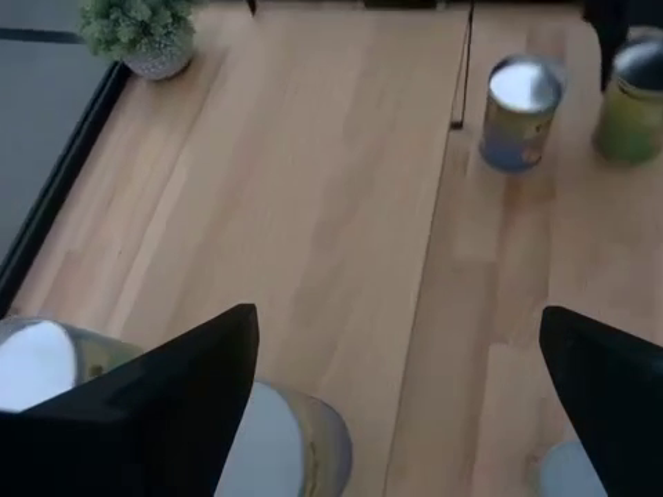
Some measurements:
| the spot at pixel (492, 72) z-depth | 0.40 m. |
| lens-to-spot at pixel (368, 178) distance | 0.32 m. |
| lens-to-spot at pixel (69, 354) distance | 0.21 m. |
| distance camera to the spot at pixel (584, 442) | 0.09 m. |
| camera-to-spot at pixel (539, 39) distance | 0.52 m. |
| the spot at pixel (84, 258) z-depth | 0.54 m. |
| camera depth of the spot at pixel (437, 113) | 0.33 m. |
